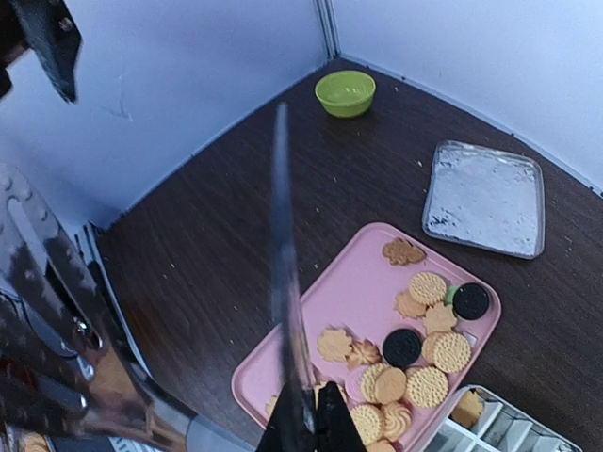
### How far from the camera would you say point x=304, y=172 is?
Looks like 53.1 centimeters.

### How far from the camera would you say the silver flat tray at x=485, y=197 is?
Looks like 43.1 centimeters.

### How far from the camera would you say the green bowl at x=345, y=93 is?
Looks like 60.1 centimeters.

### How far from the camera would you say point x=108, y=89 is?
Looks like 47.2 centimeters.

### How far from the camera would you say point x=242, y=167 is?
Looks like 57.0 centimeters.

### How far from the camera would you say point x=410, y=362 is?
Looks like 32.8 centimeters.

